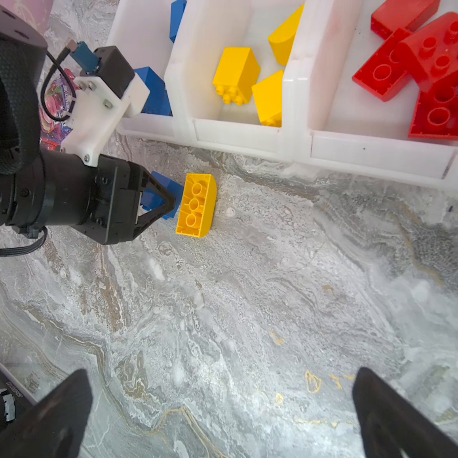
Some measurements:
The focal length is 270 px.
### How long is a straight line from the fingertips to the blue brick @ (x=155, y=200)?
Around 22.9 cm, I'd say.

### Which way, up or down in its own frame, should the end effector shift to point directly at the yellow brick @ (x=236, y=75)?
Move the gripper up.

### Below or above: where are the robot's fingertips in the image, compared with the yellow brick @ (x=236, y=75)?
The robot's fingertips appear below the yellow brick @ (x=236, y=75) in the image.

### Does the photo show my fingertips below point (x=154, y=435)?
Nope.

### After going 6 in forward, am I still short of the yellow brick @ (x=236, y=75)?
Yep.

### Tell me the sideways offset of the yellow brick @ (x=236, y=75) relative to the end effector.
I'd say 1.7 cm to the right.

